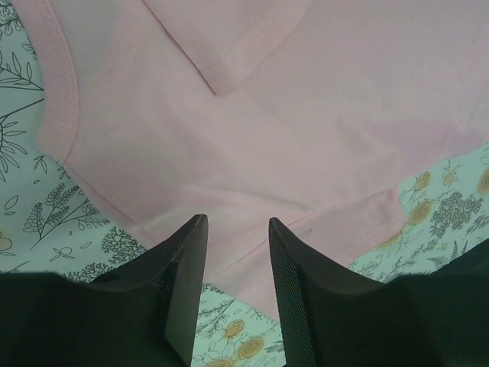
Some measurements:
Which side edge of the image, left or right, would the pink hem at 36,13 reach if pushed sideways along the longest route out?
Right

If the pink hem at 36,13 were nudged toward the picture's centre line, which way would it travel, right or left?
Right

